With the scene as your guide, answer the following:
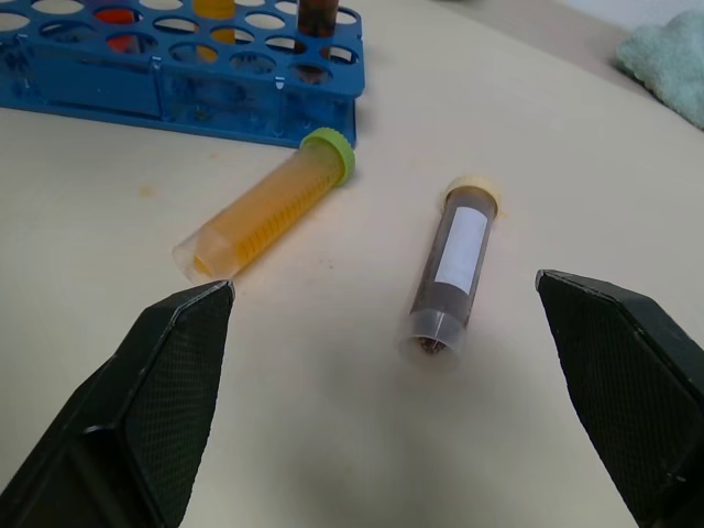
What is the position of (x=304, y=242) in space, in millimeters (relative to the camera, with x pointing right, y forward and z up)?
(-24, 245, 12)

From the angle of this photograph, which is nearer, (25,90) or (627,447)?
(627,447)

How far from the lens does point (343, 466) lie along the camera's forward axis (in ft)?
0.547

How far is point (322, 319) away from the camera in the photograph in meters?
0.214

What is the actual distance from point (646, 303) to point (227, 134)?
0.878ft

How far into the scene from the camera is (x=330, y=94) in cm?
27.2

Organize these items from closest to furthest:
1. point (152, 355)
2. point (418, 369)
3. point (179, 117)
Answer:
point (152, 355) < point (418, 369) < point (179, 117)

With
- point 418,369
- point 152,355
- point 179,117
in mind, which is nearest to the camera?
point 152,355

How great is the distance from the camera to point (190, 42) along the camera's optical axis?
28.1cm

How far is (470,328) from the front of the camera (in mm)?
225

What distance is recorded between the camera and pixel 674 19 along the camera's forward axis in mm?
529

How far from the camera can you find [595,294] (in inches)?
3.08

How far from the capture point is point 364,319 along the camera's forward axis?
0.719ft

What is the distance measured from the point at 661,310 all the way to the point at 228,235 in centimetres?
17.3

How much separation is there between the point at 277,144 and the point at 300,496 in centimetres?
22.0

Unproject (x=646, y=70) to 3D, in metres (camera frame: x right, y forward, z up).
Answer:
(0.337, 0.482, 0.218)

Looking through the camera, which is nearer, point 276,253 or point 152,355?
point 152,355

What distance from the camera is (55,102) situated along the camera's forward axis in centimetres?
27.2

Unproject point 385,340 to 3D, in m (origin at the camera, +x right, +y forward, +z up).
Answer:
(0.019, 0.213, -0.037)

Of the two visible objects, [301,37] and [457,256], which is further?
[301,37]

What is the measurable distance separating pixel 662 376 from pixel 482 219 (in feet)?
0.628

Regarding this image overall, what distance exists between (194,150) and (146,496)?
0.262m

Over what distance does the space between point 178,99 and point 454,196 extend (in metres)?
0.186
